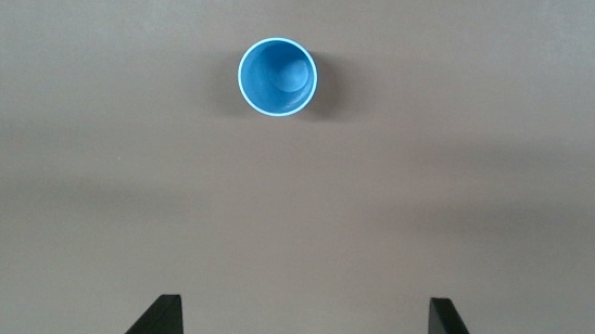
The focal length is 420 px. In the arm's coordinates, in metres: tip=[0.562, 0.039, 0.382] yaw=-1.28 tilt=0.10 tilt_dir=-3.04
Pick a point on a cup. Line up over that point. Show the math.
Cup: at (278, 77)
Spot straight below the gripper: (330, 137)
Gap right in the image: about -0.063 m
Gap up in the image: about 0.076 m
Image right, in the arm's axes = (cos(yaw), sin(yaw)) = (cos(-1.28), sin(-1.28)) = (0.287, -0.958)
Image up, in the arm's axes = (-sin(yaw), cos(yaw)) = (0.958, 0.287)
Move = gap right * image right + gap up * image up = -0.063 * (0.287, -0.958) + 0.076 * (0.958, 0.287) = (0.055, 0.082) m
New position = tip + move = (0.562, 0.039) + (0.055, 0.082) = (0.617, 0.121) m
Distance to move = sqrt(0.055^2 + 0.082^2) = 0.099 m
Already lined up (within 0.02 m)? 0.099 >= 0.02, so no
